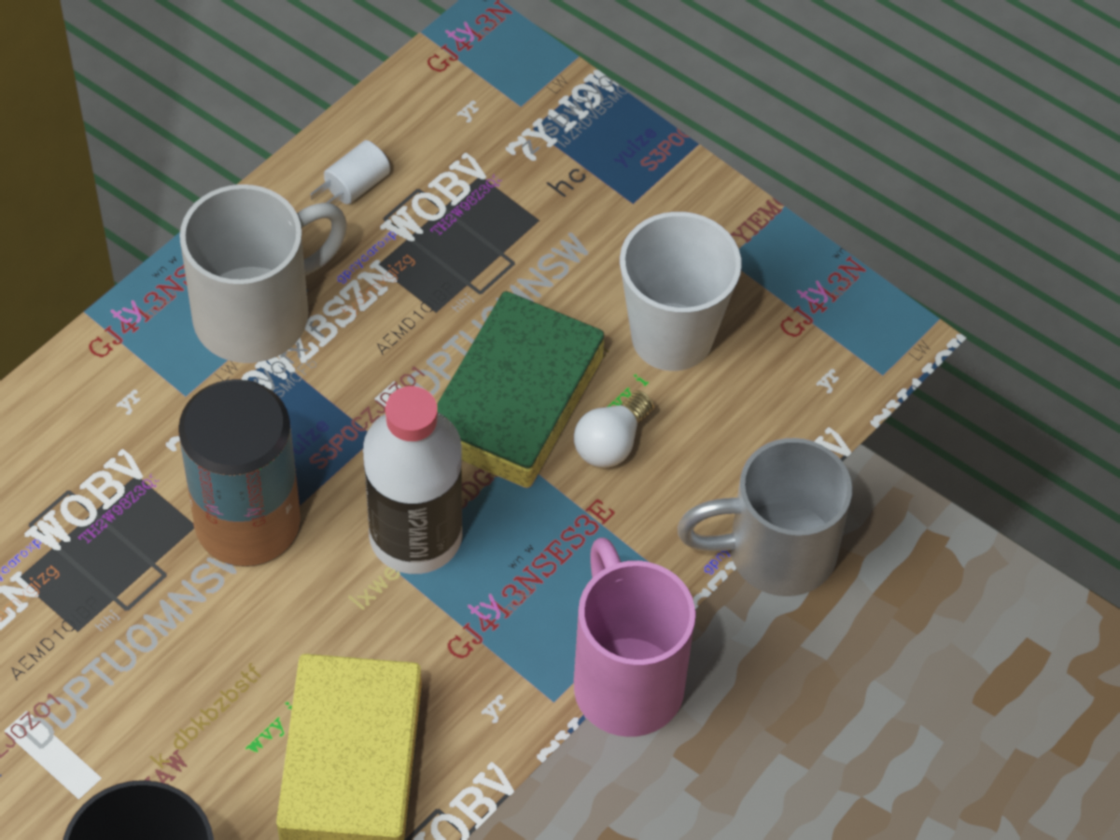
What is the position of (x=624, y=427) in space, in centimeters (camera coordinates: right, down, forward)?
(4.1, 0.4, 180.8)

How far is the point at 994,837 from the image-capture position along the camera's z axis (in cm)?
170.7

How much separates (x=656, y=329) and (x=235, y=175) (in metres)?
1.00

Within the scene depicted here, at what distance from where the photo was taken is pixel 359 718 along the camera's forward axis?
5.574ft

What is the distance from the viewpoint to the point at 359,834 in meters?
1.66

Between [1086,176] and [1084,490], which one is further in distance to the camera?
[1086,176]

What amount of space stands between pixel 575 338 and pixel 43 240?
65.5 centimetres

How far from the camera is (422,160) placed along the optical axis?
195.2 centimetres

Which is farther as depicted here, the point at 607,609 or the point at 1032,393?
the point at 1032,393

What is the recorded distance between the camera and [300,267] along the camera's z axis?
71.65 inches

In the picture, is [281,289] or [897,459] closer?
[281,289]

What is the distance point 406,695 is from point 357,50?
1.23 m

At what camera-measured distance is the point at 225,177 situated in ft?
8.97

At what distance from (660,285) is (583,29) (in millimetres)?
1008

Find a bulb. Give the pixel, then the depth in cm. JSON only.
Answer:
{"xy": [611, 430], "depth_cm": 180.2}

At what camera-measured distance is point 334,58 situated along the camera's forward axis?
2.81 m

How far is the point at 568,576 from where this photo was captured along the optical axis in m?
1.79

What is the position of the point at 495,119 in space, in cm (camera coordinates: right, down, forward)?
(-4.4, -20.6, 197.1)
